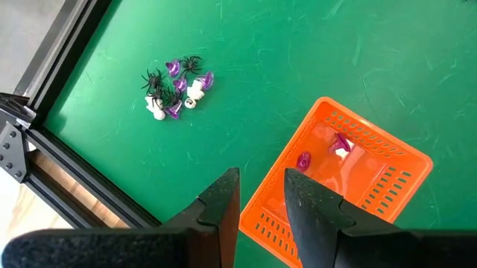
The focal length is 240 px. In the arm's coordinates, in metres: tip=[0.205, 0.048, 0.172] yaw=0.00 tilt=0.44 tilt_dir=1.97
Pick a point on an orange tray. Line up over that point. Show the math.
Orange tray: at (370, 173)
Where the gripper would land: (275, 163)
Error right in the picture ~ 0.102 m
Error up in the picture ~ -0.014 m
Picture right, in the arm's axes = (cos(yaw), sin(yaw)) = (cos(0.00), sin(0.00)) = (1.000, 0.000)
Picture up, in the arm's axes = (-sin(yaw), cos(yaw)) = (0.000, 1.000)
Move = error right * picture right + error up * picture up = 0.102 * (1.000, 0.000) + (-0.014) * (0.000, 1.000) = (0.102, -0.014) m
Goal = tip + move = (0.205, 0.048) + (0.102, -0.014) = (0.307, 0.034) m
Distance to move = sqrt(0.102**2 + (-0.014)**2) = 0.103 m
Lined up to begin with (within 0.02 m)? 0.103 >= 0.02, so no
